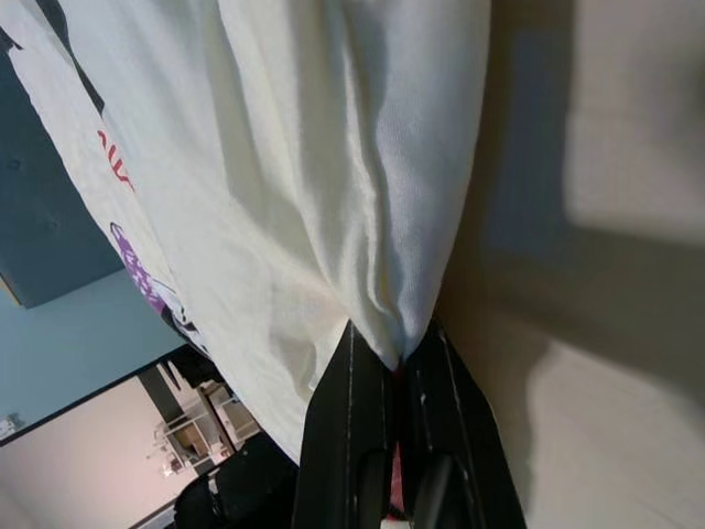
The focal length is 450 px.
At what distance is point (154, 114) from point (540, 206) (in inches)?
4.30

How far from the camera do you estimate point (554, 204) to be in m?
0.078

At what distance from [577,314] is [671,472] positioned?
0.132 feet

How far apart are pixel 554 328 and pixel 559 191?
3.1 cm

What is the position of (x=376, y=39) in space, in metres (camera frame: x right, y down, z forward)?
(0.003, -0.033, 0.065)

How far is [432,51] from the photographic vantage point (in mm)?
63

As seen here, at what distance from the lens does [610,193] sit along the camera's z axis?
7.1 cm

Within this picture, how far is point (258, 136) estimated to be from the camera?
0.097m

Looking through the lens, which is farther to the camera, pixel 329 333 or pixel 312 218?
pixel 329 333

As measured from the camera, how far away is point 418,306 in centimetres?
7.7

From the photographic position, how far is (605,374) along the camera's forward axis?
0.091 m

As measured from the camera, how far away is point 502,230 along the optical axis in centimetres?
8.0

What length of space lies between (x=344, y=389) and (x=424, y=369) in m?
0.014

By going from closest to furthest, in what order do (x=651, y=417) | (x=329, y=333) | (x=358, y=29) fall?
(x=358, y=29) < (x=651, y=417) < (x=329, y=333)

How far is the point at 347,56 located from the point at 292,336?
8.2 centimetres

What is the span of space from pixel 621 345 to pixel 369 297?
5.0 centimetres

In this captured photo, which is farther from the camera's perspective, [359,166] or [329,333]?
[329,333]

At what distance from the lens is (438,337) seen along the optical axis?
0.261 feet

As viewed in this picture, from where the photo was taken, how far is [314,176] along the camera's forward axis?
2.98 inches

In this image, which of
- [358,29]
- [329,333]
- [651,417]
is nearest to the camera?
[358,29]

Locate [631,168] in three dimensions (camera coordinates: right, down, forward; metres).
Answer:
(0.041, -0.015, 0.068)

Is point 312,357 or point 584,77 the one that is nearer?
point 584,77

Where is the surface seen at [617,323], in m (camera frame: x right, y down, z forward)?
(0.048, 0.010, 0.083)
